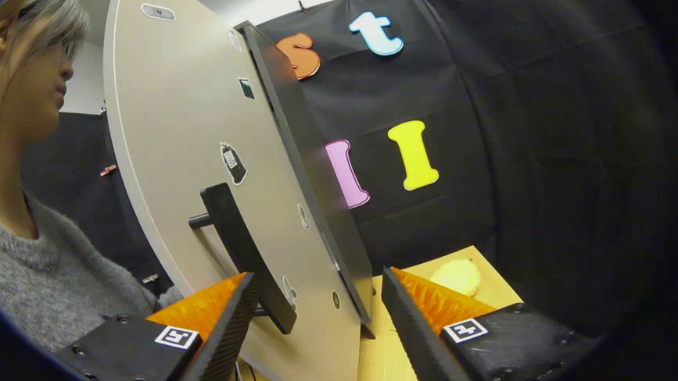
Between the pale yellow round coaster at pixel (455, 276) and pixel (229, 171), the more distant from the lens is the pale yellow round coaster at pixel (455, 276).
Between the black handle at pixel (238, 237) and pixel (396, 196), the more distant from the lens is pixel (396, 196).
Between pixel (465, 268) and the grey cabinet door at pixel (180, 140), the more distant from the lens is pixel (465, 268).
Between pixel (374, 96) and pixel (220, 188), the more distant from the lens is pixel (374, 96).
Between pixel (245, 123) and pixel (392, 176), the more distant from the lens is pixel (392, 176).
